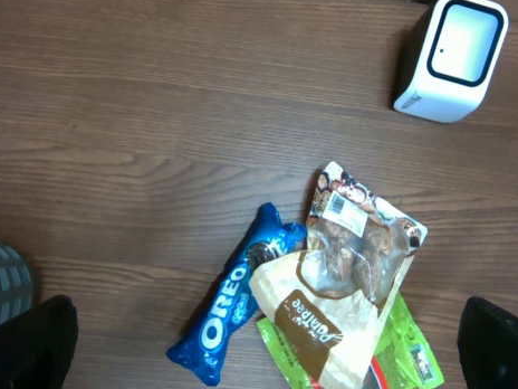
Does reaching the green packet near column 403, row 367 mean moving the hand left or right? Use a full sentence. The green packet near column 403, row 367 is positioned to the gripper's right.
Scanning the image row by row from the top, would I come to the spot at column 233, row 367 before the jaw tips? No.
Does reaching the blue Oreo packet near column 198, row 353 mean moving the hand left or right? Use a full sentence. The blue Oreo packet near column 198, row 353 is positioned to the gripper's left.
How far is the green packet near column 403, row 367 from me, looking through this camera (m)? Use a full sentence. The range from the camera to the green packet near column 403, row 367 is 0.401 metres.
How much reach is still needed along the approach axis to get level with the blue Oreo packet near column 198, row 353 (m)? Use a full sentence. The remaining forward travel before the fingers are even with the blue Oreo packet near column 198, row 353 is 0.180 metres.
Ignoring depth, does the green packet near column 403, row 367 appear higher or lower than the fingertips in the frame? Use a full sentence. In the frame, the green packet near column 403, row 367 appears lower than the fingertips.
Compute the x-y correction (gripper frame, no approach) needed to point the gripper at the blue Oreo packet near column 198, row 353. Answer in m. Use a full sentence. To line the gripper up with the blue Oreo packet near column 198, row 353 in its own frame, it should move 0.064 metres to the left and 0.233 metres down.
